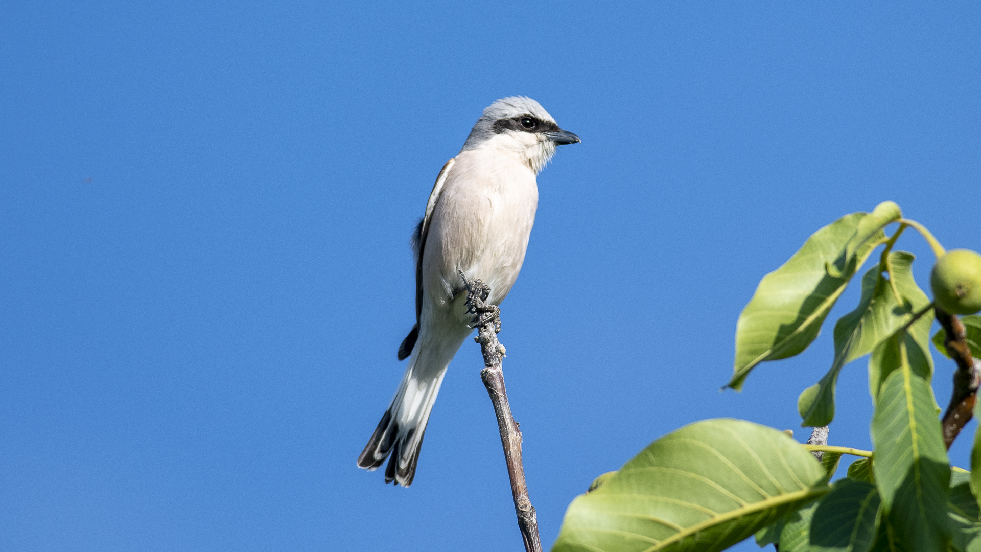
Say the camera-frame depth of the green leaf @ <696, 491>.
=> 15.6 in
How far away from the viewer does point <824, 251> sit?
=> 16.3 in
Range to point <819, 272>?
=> 16.3 in
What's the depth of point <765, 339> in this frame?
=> 16.2 in
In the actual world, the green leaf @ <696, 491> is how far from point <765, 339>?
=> 2.7 in
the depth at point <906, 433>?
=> 15.2 in
